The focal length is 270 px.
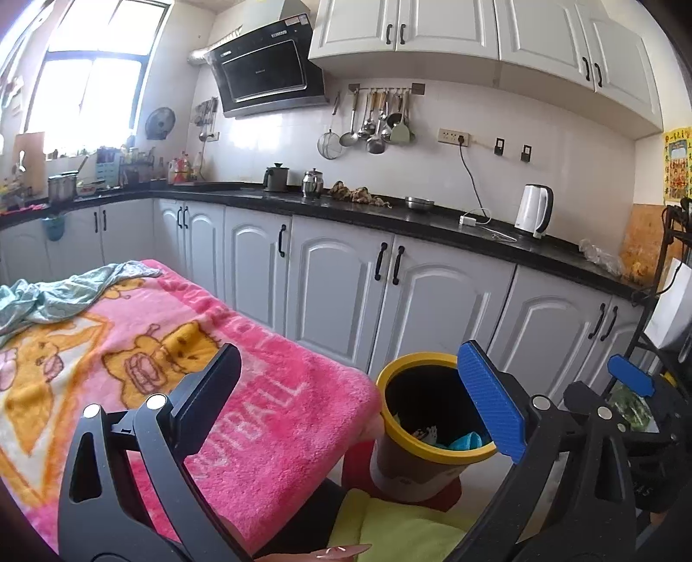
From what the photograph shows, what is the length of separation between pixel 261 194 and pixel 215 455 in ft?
3.671

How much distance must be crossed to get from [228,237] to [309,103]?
927mm

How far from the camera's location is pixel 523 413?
0.060 metres

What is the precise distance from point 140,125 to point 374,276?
225.7cm

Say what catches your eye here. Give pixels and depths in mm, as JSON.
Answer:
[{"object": "pink blanket", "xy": [129, 346], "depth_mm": 324}]

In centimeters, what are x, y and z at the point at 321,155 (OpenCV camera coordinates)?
(-14.2, -69.8, 144.1)

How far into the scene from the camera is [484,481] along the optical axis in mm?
613

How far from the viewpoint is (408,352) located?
898mm

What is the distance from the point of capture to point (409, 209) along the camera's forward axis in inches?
46.91

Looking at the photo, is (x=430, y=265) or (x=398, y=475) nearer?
(x=398, y=475)

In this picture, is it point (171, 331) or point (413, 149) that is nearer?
point (171, 331)

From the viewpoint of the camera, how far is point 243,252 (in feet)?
3.697

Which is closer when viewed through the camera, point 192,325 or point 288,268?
point 192,325

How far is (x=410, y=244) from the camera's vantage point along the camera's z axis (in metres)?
0.799

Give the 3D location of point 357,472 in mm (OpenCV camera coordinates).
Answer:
(27, 465, 503)

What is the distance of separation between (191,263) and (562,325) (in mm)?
1752

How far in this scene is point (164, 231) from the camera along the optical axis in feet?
4.680

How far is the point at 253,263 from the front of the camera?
1.114 meters
